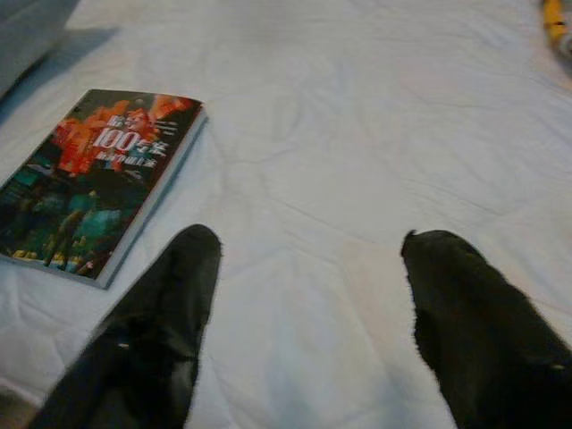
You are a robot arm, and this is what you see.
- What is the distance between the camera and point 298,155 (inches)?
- 13.3 in
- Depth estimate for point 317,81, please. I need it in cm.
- 40.0 cm
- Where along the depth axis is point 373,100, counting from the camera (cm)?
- 37.4 cm
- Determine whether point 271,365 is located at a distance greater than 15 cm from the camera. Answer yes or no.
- yes
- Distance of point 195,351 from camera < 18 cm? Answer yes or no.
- yes
